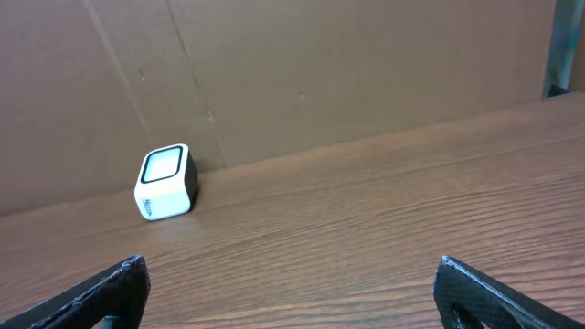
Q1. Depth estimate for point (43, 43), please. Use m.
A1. 0.552 m

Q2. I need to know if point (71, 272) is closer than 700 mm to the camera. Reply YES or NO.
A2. YES

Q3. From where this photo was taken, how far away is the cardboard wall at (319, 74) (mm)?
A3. 574 mm

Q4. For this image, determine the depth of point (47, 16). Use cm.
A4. 53.2 cm

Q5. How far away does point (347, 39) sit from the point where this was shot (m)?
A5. 0.546 m

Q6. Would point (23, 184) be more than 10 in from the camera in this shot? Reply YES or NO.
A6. YES

